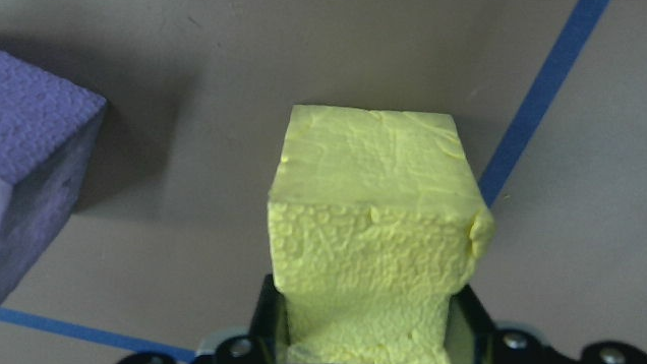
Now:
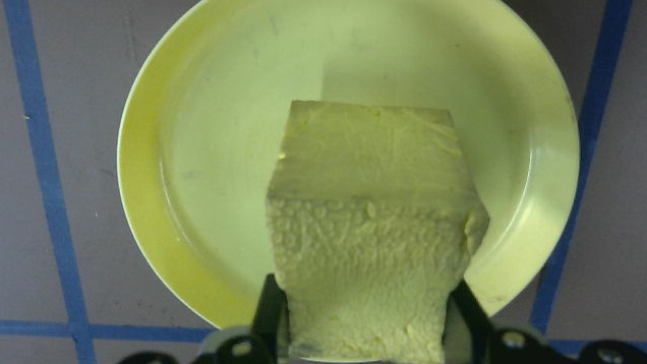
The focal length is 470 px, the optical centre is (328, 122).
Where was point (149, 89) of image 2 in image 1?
out of view
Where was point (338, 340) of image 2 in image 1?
moved
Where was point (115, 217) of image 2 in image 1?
out of view
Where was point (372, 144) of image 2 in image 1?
moved
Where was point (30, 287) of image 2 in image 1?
out of view
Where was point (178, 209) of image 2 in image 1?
out of view
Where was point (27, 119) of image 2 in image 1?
out of view
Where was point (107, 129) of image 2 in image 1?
out of view
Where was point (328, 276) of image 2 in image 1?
moved
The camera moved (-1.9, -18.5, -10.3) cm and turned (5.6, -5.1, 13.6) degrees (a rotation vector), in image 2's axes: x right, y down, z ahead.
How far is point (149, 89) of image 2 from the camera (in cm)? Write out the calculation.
In image 1: out of view, so can't triangulate
Depth by eye ≈ 18.4 cm
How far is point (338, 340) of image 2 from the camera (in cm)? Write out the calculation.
In image 1: it moved, so can't triangulate
Depth by eye ≈ 14.3 cm
